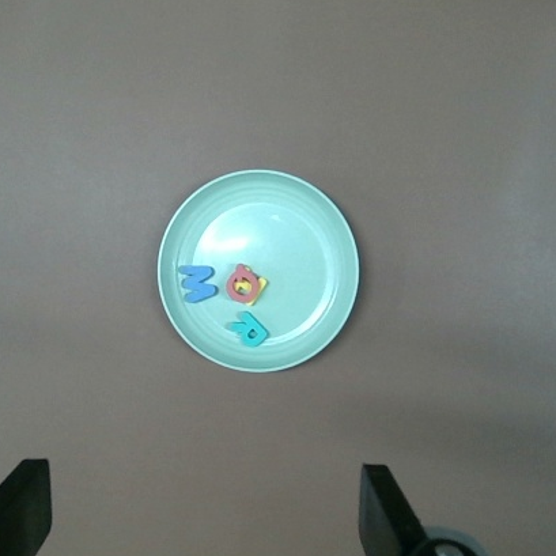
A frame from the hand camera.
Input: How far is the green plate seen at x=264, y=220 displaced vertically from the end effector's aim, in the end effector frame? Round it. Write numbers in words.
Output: up by ten centimetres
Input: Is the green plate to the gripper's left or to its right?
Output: right
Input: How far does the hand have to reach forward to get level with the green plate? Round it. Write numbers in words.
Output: thirty-eight centimetres
